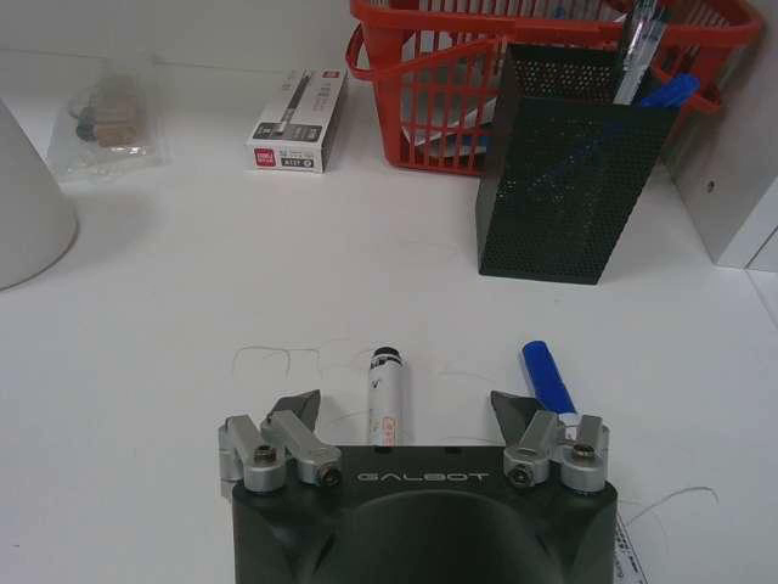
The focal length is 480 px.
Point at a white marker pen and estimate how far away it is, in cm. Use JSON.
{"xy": [385, 399], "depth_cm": 21.3}
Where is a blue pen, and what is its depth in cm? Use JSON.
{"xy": [547, 378], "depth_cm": 22.3}
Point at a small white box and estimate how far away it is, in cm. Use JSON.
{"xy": [298, 122], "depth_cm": 37.4}
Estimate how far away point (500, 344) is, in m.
0.254
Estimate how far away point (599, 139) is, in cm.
22.0
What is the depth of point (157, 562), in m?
0.179
